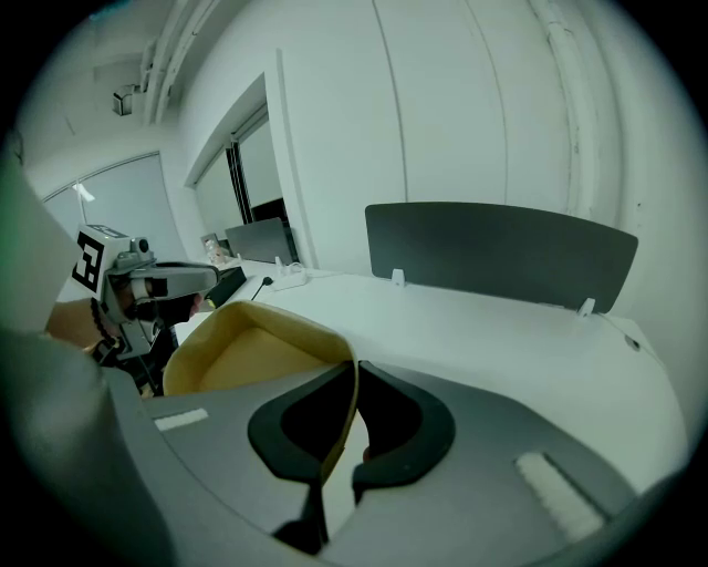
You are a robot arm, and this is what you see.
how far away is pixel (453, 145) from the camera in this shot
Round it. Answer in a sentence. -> Pixel (453, 145) has a depth from the camera of 0.35 m.
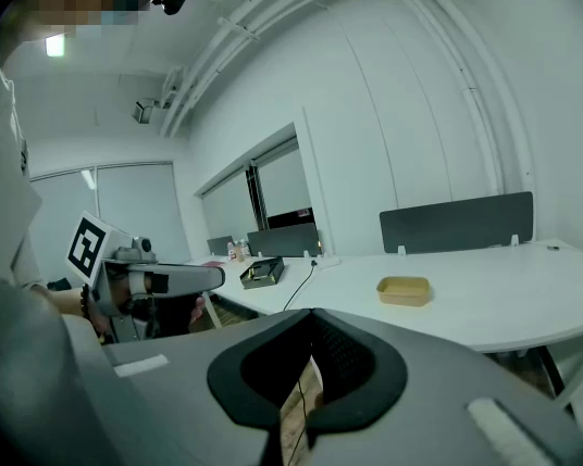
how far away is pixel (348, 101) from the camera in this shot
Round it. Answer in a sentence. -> Pixel (348, 101) has a depth from the camera of 0.82 m.
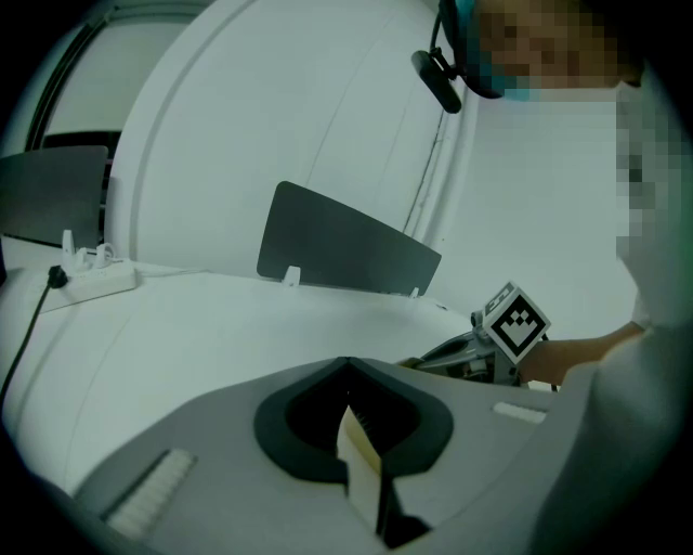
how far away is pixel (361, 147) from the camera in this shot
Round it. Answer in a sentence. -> Pixel (361, 147) has a depth from the camera of 0.48 m.
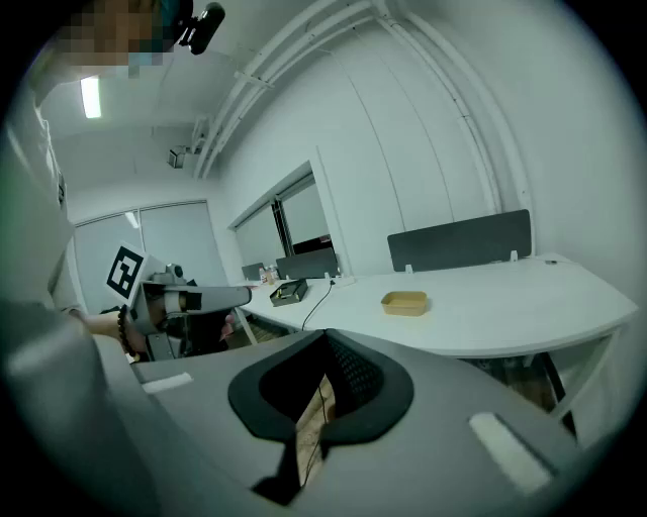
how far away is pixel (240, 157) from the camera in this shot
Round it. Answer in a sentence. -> Pixel (240, 157) has a depth from the camera of 1.81 m.
